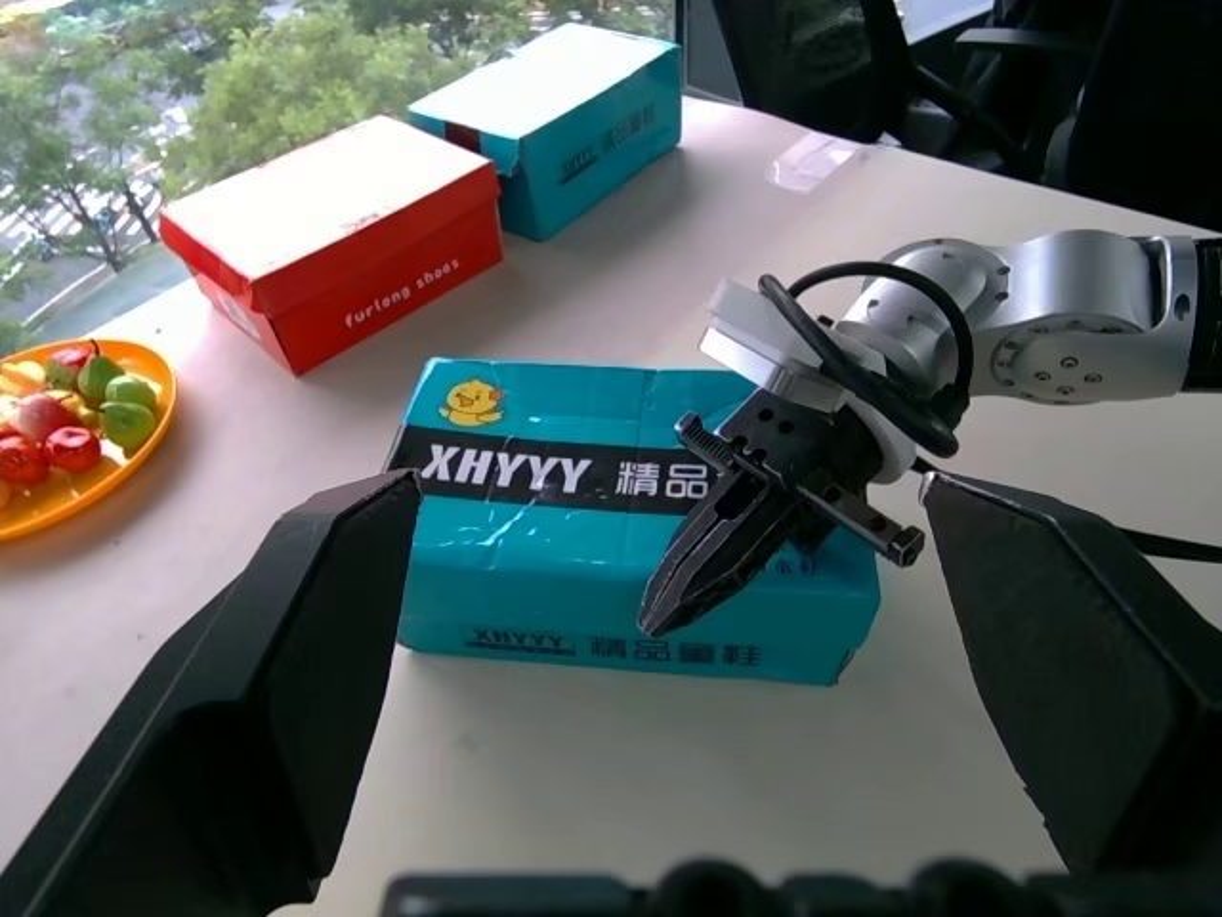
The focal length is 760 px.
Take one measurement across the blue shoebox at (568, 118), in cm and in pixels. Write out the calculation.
True span ~ 14.9 cm
Edges: (520, 52), (618, 186)
Apparent span = sqrt((618 - 520)**2 + (186 - 52)**2) = 166 px
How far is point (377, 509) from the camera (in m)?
0.085
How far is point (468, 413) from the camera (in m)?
0.370
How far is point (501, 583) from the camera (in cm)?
32.1
